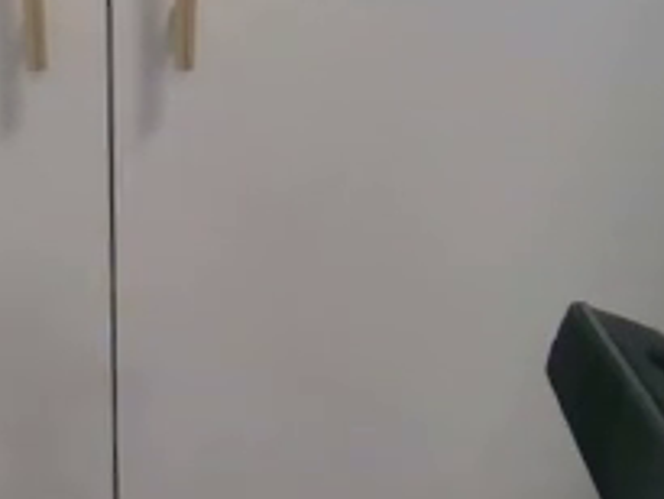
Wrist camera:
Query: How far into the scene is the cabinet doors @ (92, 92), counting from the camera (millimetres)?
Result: Approximately 603 mm
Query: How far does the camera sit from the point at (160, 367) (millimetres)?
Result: Approximately 704 mm
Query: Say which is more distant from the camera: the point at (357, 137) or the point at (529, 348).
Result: The point at (529, 348)
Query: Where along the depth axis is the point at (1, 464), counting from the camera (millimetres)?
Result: Approximately 716 mm
